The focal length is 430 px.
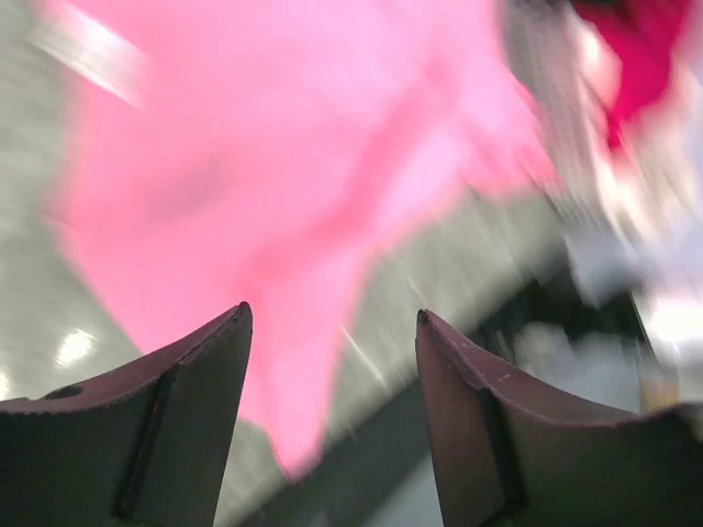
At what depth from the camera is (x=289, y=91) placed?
1.080 ft

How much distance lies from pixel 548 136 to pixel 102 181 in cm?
45.8

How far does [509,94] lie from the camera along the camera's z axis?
464mm

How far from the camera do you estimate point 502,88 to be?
0.467m

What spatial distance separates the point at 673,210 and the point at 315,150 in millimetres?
459

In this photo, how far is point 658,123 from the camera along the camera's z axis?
0.489m

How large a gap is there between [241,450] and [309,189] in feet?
0.718

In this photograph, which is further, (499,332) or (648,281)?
(499,332)

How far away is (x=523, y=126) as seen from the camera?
1.438 feet

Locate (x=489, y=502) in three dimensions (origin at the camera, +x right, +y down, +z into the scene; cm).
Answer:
(2.4, 4.0, 7.3)

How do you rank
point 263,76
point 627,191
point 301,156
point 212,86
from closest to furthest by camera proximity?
point 212,86, point 263,76, point 301,156, point 627,191

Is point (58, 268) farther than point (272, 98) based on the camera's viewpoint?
No

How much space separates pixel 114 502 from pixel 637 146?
57.3 cm

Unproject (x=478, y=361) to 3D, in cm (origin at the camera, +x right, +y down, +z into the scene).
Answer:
(2.9, 2.1, 9.6)

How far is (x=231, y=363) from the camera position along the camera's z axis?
0.126 metres

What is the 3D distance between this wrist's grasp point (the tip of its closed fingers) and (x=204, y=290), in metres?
0.190

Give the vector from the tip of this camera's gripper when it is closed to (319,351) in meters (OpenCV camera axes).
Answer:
(-0.021, 0.057, 0.228)

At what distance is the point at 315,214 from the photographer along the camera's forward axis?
1.169 ft

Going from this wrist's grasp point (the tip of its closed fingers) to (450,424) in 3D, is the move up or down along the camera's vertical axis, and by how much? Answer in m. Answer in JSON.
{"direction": "down", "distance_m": 0.019}

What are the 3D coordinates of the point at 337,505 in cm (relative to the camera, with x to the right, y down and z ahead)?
(-1.2, 22.9, 40.8)

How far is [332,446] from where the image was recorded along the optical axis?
15.71 inches

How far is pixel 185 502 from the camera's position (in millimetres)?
93

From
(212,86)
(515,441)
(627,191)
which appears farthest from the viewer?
(627,191)

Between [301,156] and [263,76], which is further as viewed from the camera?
[301,156]

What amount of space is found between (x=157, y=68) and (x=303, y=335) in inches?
8.82

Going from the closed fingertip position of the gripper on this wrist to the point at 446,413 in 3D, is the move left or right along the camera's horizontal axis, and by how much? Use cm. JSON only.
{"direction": "right", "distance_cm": 2.9}

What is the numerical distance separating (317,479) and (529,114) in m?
0.427
